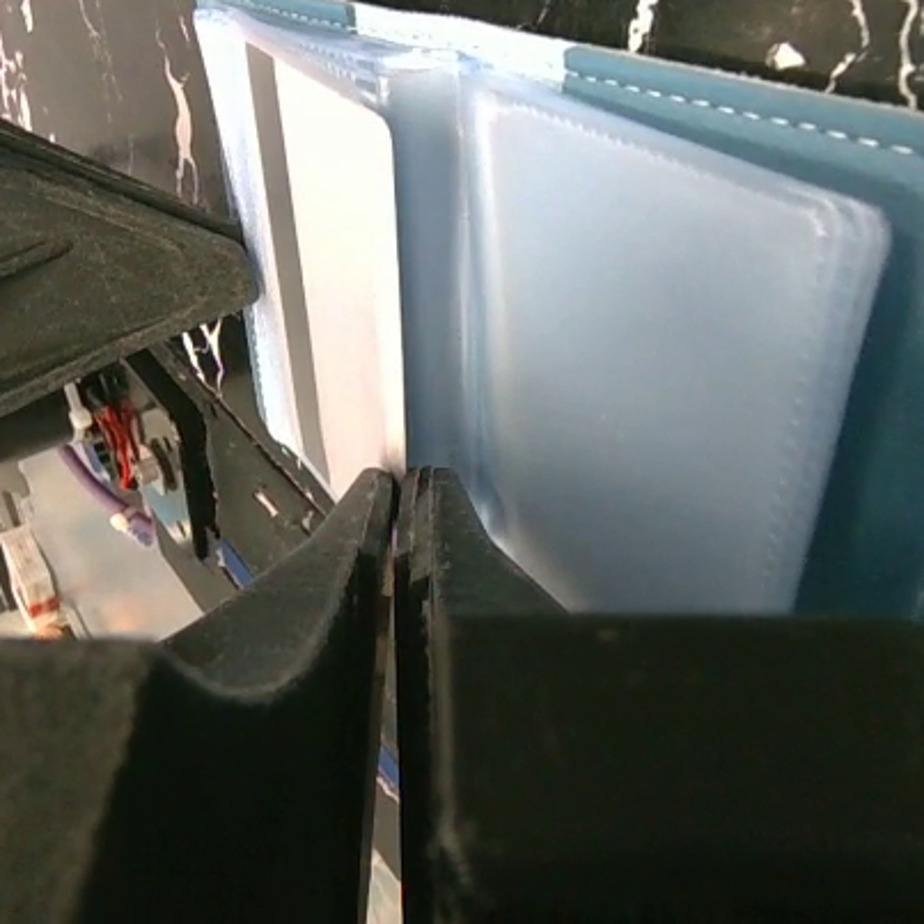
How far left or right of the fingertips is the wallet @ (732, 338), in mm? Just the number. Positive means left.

-35

